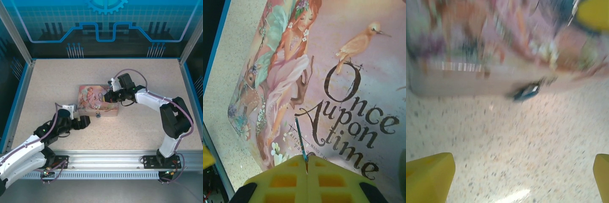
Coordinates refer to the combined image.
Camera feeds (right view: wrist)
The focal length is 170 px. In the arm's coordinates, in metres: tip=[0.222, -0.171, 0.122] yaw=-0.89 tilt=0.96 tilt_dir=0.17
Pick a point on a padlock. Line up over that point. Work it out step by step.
Padlock: pixel (525, 92)
Going straight down, the gripper lands at: (466, 159)
Offset right in the picture ≈ 0.048 m
Offset up in the picture ≈ 0.075 m
Picture right, in the arm's axes = (cos(yaw), sin(yaw)) = (cos(-0.89), sin(-0.89)) = (0.629, -0.777)
Picture up, in the arm's axes = (-sin(yaw), cos(yaw)) = (0.777, 0.629)
Move = offset right × picture right + offset up × picture up = 0.048 × (0.629, -0.777) + 0.075 × (0.777, 0.629) = (0.088, 0.010) m
Target = tip + move = (0.222, -0.171) + (0.088, 0.010) = (0.310, -0.161) m
Length of the move = √(0.088² + 0.010²) = 0.089 m
Lined up before the move (within 0.02 m)? 0.089 ≥ 0.02, so no
